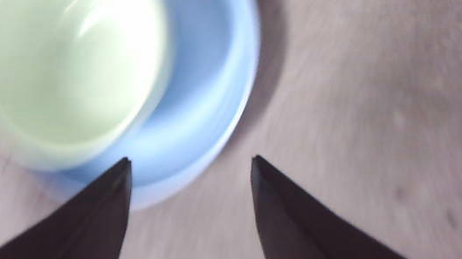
- What is the distance that the fingertips are from the green bowl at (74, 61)?
- 0.197m
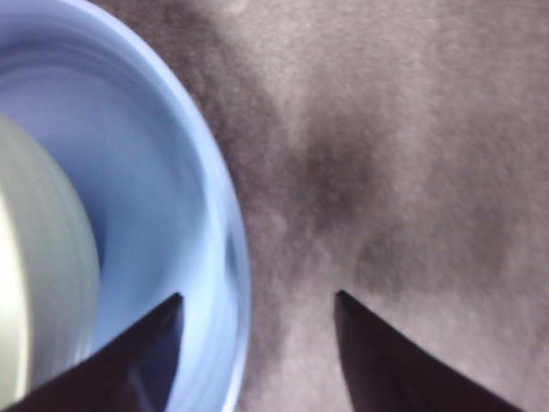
- What is the distance that the fingertips are from the bowl at (45, 56)?
- 0.127m
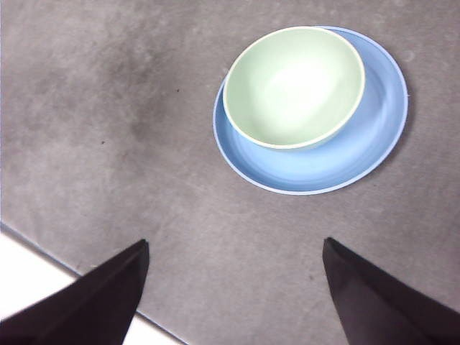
- What is the distance that the fingertips are from the green bowl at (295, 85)?
- 0.300m
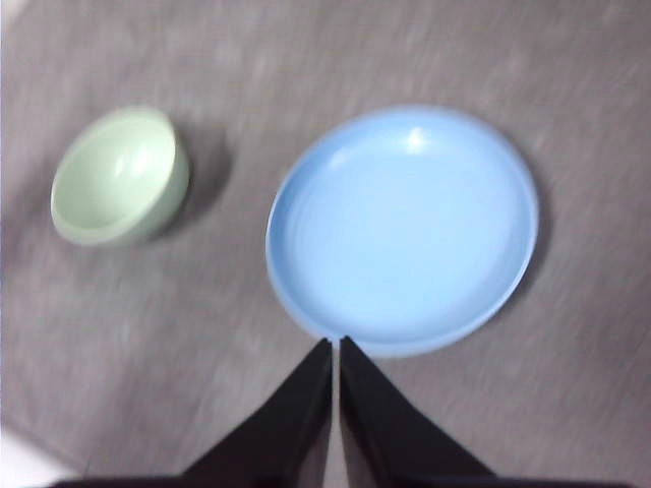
- What is the distance that the fingertips are from the green bowl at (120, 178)?
- 0.423m
